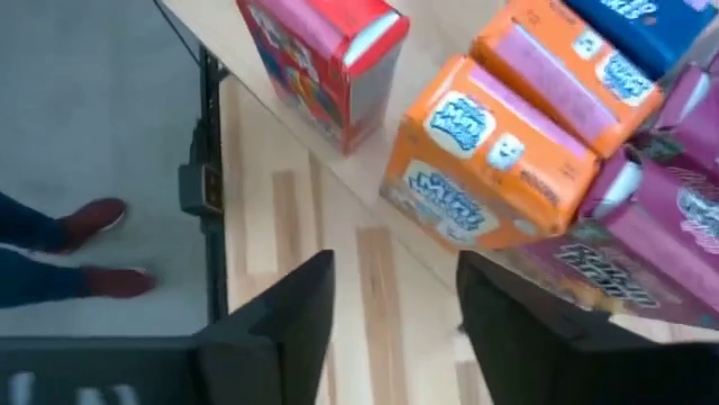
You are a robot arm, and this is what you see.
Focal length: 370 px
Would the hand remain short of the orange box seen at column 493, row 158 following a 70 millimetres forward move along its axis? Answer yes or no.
no
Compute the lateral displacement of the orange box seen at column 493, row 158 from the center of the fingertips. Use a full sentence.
The left-right offset of the orange box seen at column 493, row 158 with respect to the end effector is 0.04 metres right.
